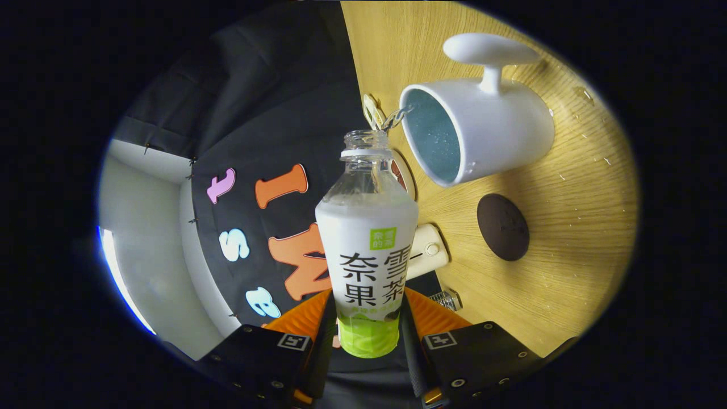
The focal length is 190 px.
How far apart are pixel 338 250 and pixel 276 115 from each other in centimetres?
100.3

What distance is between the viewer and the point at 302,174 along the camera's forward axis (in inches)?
28.17

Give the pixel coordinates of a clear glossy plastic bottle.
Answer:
(366, 238)

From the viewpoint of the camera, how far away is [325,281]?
2.127 feet

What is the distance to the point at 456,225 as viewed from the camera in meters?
0.328

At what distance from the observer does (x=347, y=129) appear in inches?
28.31

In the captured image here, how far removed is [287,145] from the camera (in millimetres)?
740

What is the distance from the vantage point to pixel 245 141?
2.518 ft

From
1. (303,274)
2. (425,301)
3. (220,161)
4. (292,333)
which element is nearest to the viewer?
(292,333)

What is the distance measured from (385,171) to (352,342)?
147 mm

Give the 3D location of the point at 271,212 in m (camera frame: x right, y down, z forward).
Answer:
(-0.407, 0.001, 0.710)

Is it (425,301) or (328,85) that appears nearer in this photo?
(425,301)

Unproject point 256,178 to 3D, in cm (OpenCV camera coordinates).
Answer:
(-52.1, -17.8, 74.2)

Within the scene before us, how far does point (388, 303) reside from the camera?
103 mm

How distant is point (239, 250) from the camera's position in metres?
0.720

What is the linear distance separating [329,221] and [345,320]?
8.7 cm

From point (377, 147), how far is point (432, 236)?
0.338 meters

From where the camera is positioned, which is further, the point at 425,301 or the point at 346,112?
the point at 346,112
